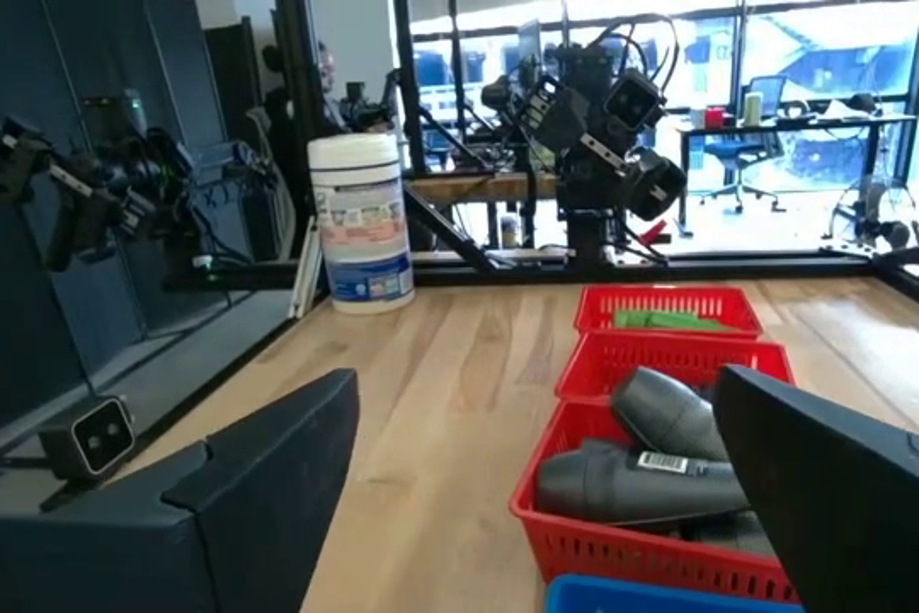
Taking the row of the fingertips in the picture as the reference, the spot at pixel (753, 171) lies above it.
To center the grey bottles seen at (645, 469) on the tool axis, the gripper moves 6.2 cm right and 11.4 cm down.
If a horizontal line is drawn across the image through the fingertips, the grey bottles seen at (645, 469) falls below it.
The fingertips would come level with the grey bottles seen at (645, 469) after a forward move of 13.0 cm.
